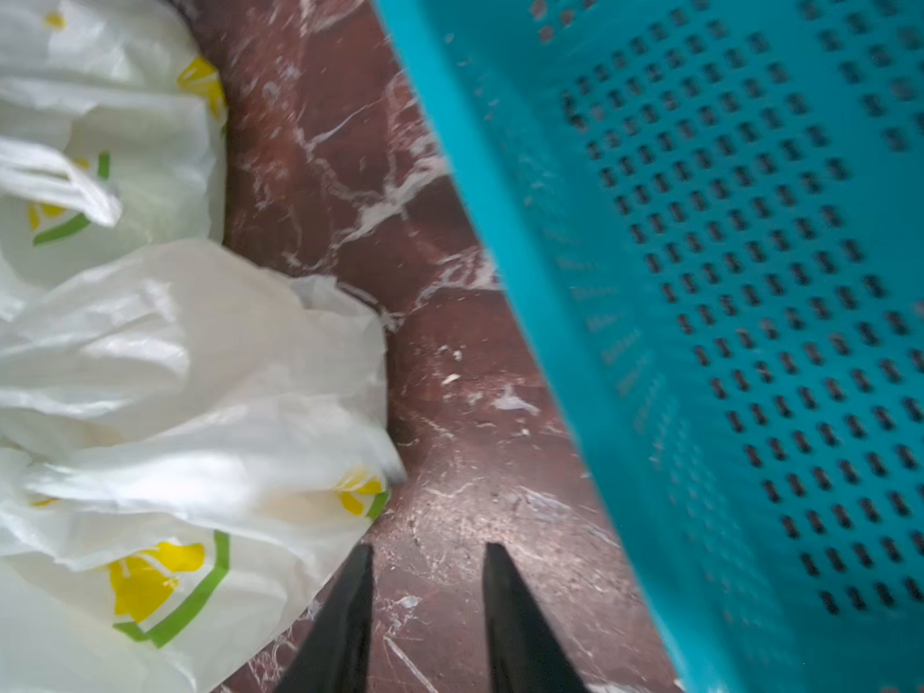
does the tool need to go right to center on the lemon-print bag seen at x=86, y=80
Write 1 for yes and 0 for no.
0
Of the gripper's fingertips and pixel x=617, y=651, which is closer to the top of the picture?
the gripper's fingertips
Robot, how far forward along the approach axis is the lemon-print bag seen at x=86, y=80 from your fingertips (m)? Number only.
0.214
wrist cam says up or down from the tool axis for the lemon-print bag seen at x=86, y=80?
up
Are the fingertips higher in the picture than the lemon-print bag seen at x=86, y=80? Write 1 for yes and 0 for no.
0
